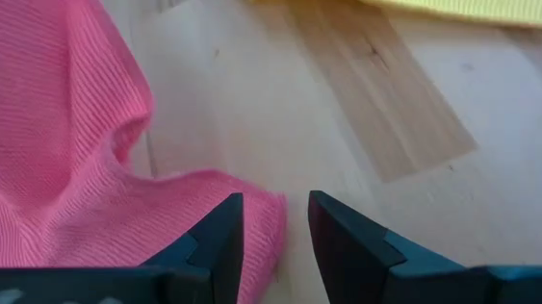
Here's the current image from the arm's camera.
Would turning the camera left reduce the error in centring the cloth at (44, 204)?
yes
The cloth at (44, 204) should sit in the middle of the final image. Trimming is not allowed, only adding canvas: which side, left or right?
left
